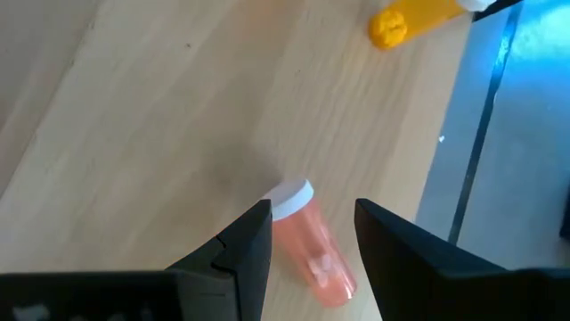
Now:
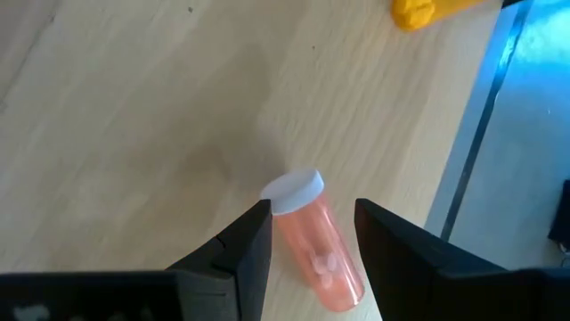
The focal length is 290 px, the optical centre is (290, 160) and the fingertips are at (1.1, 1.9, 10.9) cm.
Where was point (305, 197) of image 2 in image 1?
[297, 203]
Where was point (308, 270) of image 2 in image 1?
[305, 271]
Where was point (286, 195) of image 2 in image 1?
[281, 202]
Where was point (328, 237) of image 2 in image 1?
[321, 240]
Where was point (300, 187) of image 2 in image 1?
[293, 195]
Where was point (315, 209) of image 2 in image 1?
[307, 215]
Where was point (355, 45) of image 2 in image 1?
[337, 65]
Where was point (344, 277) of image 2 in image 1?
[338, 277]
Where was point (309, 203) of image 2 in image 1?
[301, 209]
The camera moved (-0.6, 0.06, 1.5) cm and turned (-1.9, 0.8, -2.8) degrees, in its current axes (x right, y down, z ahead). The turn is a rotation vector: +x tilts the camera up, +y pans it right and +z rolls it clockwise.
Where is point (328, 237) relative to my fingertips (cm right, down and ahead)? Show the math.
In image 1: (321, 240)
Lens distortion: small
Corrected for the turn = (321, 240) rotated by (1.9, -0.8, 2.8) degrees = (313, 231)
Parallax in x = 313 − 328 = -15 px
Pixels from centre = 313 − 290 = 23 px
Depth = (focal length × move right − pixels from centre × move ahead) / parallax = (290 × (-0.6) − 23 × 1.5) / (-15) = (-174 − 34.5) / (-15) = -208.5 / (-15) = 13.9 cm
Right of the camera = (x − centre x) × depth / focal length = (328 − 290) × 13.9 / 290 = 1.8 cm
Down from the camera = (y − centre y) × depth / focal length = (237 − 160) × 13.9 / 290 = 3.7 cm
Offset = (right, down, depth) − fingertips = (1.8, 3.7, 13.9) − (1.1, 1.9, 10.9) = (0.7, 1.8, 3.0) cm
Between the fingers? no
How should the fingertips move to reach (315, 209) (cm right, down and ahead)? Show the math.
In image 1: (307, 215)
Lens distortion: small
Corrected for the turn = (307, 215) rotated by (1.9, -0.8, 2.8) degrees = (300, 206)
Parallax in x = 300 − 315 = -15 px
Pixels from centre = 300 − 290 = 10 px
Depth = (focal length × move right − pixels from centre × move ahead) / parallax = (290 × (-0.6) − 10 × 1.5) / (-15) = (-174 − 15) / (-15) = -189 / (-15) = 12.6 cm
Right of the camera = (x − centre x) × depth / focal length = (315 − 290) × 12.6 / 290 = 1.1 cm
Down from the camera = (y − centre y) × depth / focal length = (209 − 160) × 12.6 / 290 = 2.1 cm
Offset = (right, down, depth) − fingertips = (1.1, 2.1, 12.6) − (1.1, 1.9, 10.9) = (0.0, 0.2, 1.7) cm
Between the fingers? maybe
